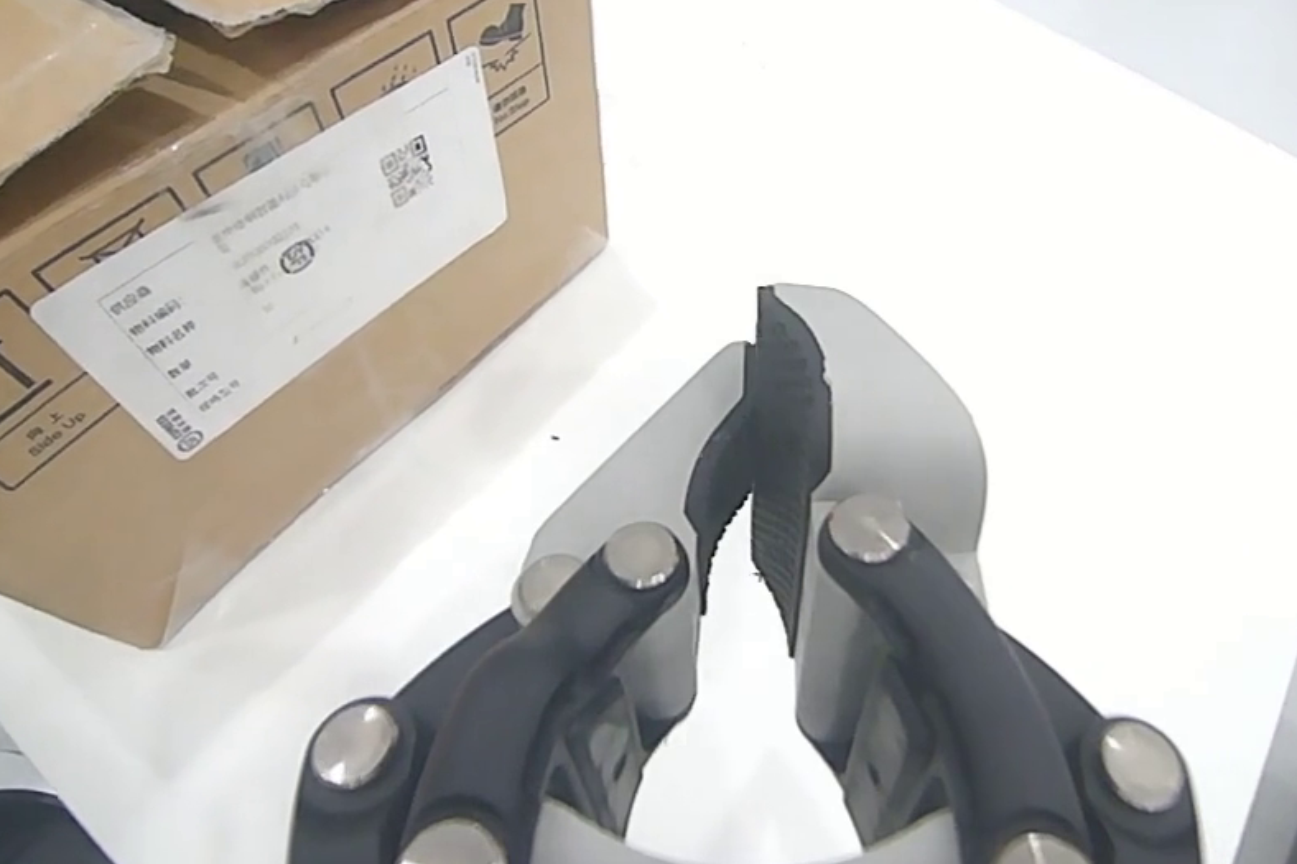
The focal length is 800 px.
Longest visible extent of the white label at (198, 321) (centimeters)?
12.6 centimeters end to end.

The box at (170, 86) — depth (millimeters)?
Looks like 178 millimeters.

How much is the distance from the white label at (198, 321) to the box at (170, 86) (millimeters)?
Best guess: 60 millimeters.

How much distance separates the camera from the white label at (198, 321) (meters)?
It's about 0.204 meters away.

